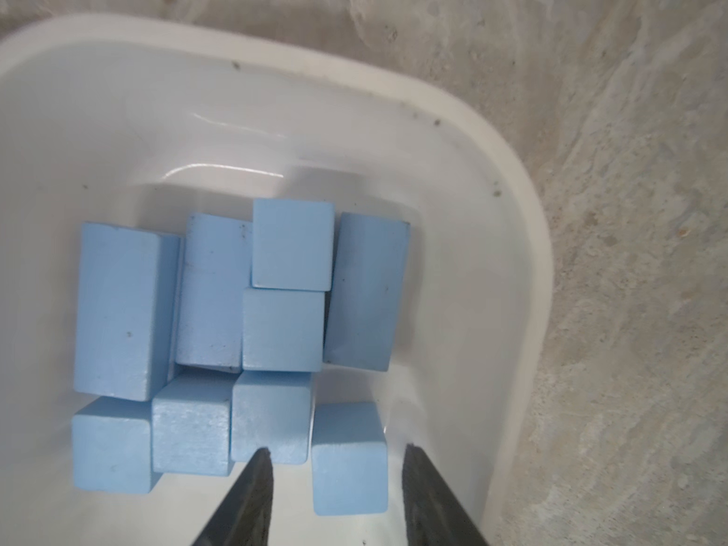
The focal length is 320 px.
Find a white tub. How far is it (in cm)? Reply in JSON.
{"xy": [124, 121], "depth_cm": 10.8}
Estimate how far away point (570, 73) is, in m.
0.140
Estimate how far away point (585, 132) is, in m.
0.143
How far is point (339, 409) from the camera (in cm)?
14.8
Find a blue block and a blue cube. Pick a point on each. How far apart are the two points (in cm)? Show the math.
Blue block: pixel (349, 451), depth ≈ 12.3 cm
Blue cube: pixel (112, 425), depth ≈ 12.3 cm
Gap in the image plane ≈ 9.3 cm
Depth gap = 12.3 − 12.3 = 0.0 cm
Distance = √(gap in the image plane² + depth gap²) = √(9.3² + 0.0²) = 9.3 cm
